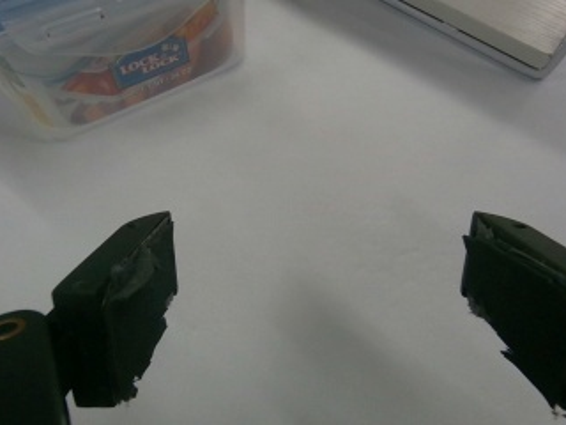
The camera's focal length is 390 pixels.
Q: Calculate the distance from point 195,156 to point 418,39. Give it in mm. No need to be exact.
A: 149 mm
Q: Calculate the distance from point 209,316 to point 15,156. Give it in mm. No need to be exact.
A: 119 mm
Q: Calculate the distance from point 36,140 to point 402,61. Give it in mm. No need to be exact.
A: 195 mm
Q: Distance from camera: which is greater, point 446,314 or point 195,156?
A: point 195,156
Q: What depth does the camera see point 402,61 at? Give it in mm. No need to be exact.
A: 216 mm
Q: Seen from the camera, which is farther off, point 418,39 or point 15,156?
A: point 418,39
